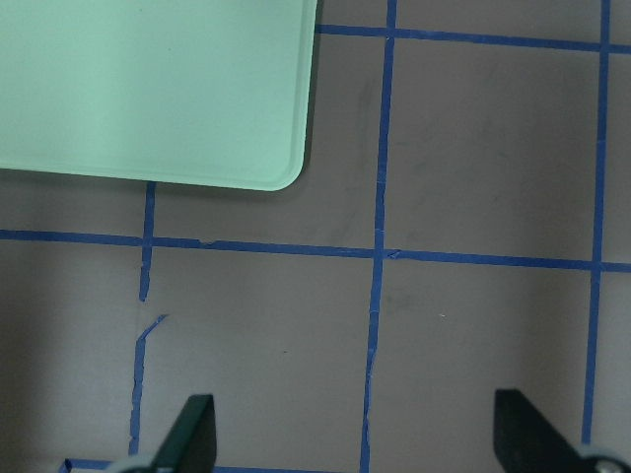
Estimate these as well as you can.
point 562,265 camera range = 49.2 centimeters
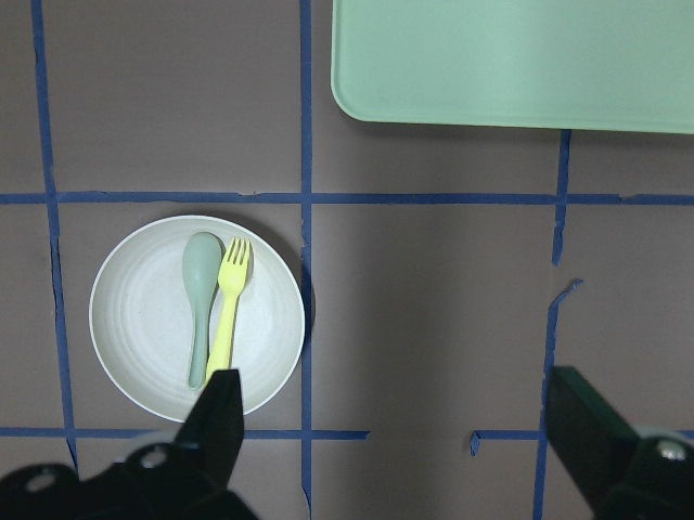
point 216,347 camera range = 48.2 centimeters
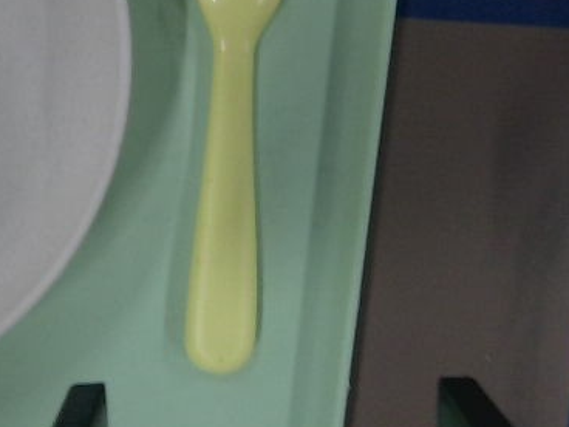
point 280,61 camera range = 24.6 centimeters
